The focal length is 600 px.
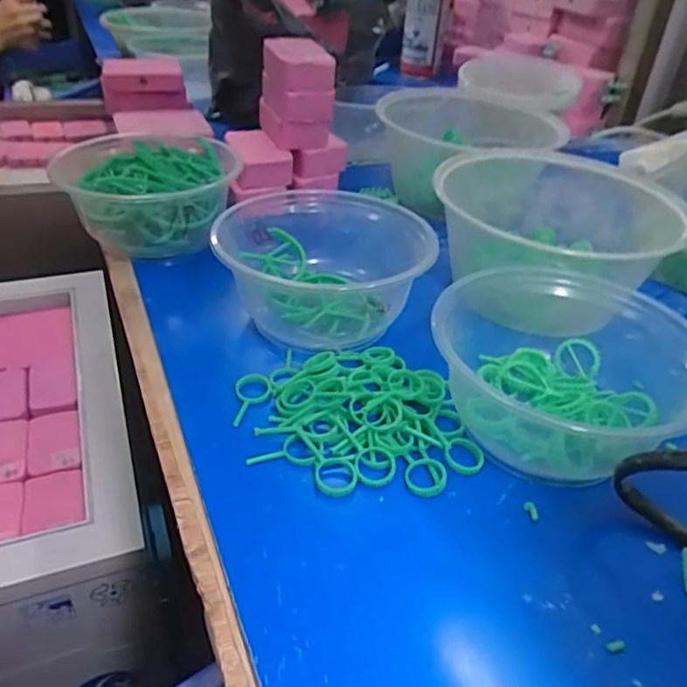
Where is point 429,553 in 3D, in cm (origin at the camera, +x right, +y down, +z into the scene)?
(3.8, 9.2, 26.2)

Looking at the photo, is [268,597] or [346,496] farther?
[346,496]

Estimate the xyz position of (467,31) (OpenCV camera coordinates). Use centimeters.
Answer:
(20.6, -51.8, 99.9)

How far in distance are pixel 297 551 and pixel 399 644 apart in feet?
0.182

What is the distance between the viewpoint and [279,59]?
1.581 feet

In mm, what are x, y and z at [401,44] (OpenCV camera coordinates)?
(96, -494, 991)

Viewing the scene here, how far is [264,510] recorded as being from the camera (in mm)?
274

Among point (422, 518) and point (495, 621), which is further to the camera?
point (422, 518)

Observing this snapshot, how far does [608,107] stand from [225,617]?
2.528 feet

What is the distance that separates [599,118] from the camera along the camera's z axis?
77.1 centimetres

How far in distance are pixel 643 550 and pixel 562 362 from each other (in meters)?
0.120

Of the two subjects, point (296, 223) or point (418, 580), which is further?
point (296, 223)

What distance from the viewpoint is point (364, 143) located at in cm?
70.1

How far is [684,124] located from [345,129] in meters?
0.384

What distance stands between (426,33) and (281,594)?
93.0 centimetres

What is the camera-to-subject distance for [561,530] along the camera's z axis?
0.280 meters

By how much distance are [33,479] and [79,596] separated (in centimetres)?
11.0

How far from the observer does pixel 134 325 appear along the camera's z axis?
381 mm

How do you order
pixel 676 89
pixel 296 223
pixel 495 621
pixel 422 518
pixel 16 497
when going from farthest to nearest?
1. pixel 676 89
2. pixel 16 497
3. pixel 296 223
4. pixel 422 518
5. pixel 495 621

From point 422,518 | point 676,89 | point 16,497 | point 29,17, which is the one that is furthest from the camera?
point 29,17

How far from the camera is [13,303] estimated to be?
66.5 centimetres

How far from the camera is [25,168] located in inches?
33.51

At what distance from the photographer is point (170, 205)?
40.9 cm
